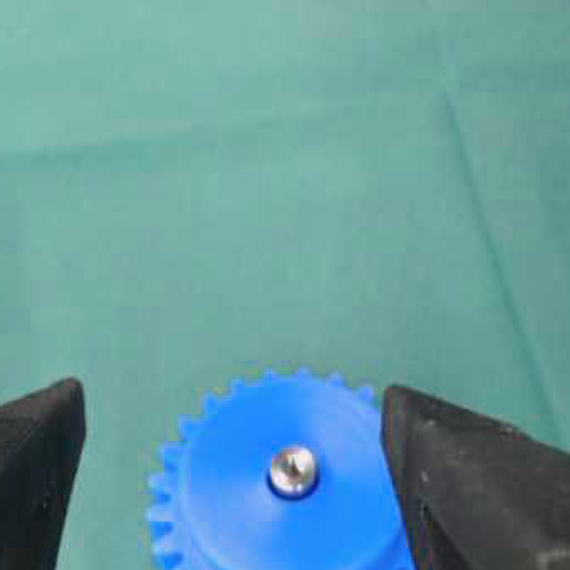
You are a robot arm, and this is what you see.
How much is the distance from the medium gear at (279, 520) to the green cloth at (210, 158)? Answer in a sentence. A straight line from the medium gear at (279, 520) to the green cloth at (210, 158) would be 6.3 inches long.
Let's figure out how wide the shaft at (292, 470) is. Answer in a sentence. The shaft at (292, 470) has a width of 0.5 inches.
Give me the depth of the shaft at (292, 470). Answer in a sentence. Seen from the camera, the shaft at (292, 470) lies at a depth of 10.8 inches.
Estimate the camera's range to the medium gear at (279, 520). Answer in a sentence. The medium gear at (279, 520) sits 10.6 inches from the camera.
